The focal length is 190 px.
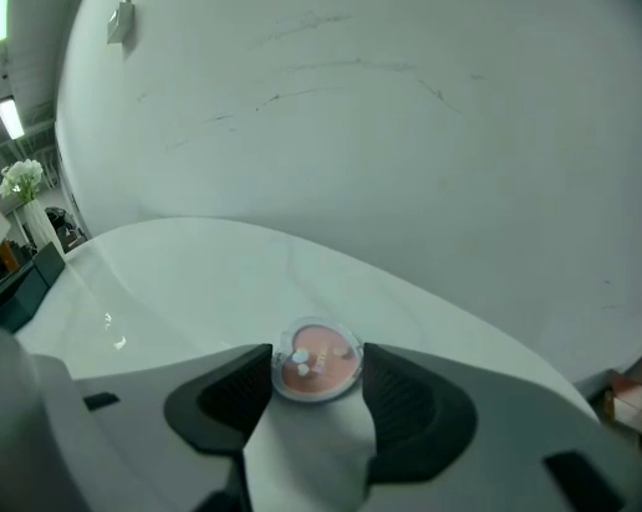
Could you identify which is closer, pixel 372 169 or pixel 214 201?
pixel 372 169

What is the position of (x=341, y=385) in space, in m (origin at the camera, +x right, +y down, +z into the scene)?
(0.012, 0.074, 0.094)

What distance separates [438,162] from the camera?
0.169 m

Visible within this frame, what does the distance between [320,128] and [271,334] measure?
0.223m

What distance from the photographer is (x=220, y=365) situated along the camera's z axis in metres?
0.065

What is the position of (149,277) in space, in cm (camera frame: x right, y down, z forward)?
(-23.2, 3.1, 20.0)

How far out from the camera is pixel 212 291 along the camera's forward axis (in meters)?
0.174

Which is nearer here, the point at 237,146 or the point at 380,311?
the point at 380,311

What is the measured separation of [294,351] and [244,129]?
285 mm

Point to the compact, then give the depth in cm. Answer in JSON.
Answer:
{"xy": [319, 358], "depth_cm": 10.5}

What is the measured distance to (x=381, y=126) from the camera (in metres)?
0.172

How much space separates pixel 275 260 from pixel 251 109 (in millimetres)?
210

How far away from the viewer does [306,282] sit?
0.178 meters

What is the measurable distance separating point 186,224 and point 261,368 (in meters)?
0.398

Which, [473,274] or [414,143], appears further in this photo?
[473,274]

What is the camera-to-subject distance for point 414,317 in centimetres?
13.4

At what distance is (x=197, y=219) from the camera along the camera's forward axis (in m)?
0.367

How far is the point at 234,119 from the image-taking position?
223 millimetres
